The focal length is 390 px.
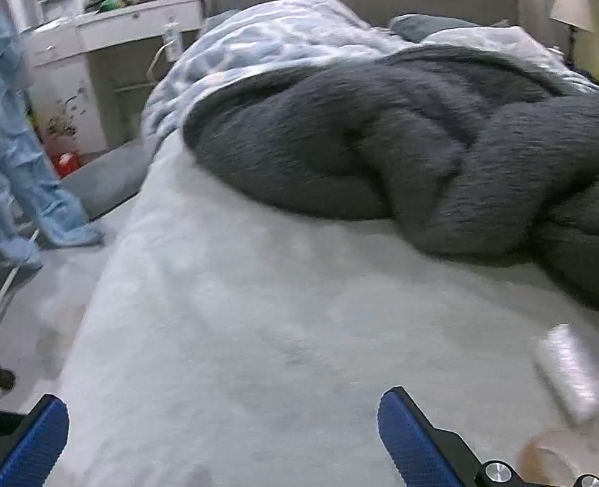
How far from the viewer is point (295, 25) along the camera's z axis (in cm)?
80.9

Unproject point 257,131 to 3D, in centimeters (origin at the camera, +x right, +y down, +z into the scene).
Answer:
(-3.5, -10.2, 34.2)

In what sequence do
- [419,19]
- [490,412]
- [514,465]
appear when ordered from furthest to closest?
1. [419,19]
2. [490,412]
3. [514,465]

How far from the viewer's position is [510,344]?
9.09 inches

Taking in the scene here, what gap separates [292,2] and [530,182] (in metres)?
1.014

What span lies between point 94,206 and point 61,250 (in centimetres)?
19.9

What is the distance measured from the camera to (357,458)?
171 mm

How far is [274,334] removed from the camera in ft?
0.780

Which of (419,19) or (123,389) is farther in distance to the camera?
(419,19)

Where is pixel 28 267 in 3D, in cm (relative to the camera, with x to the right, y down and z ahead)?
(-78.9, 5.6, 93.5)

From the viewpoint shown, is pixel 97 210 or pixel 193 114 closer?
pixel 193 114

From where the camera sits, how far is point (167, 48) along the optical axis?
1.249 meters

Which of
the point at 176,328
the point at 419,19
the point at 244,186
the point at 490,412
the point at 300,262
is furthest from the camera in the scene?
the point at 419,19

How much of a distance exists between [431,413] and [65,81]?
162.1cm

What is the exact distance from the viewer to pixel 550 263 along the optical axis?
29.0cm

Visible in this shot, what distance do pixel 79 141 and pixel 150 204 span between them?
51.68 inches

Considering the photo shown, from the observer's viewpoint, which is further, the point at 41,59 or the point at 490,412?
the point at 41,59

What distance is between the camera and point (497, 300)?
265 millimetres

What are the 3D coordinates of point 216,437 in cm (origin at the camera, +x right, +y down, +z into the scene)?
(-4.0, 10.0, 17.9)

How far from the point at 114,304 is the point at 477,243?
0.943 feet

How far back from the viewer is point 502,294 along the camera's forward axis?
10.70 inches

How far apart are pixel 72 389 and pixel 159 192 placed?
260 mm

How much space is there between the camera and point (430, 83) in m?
0.317
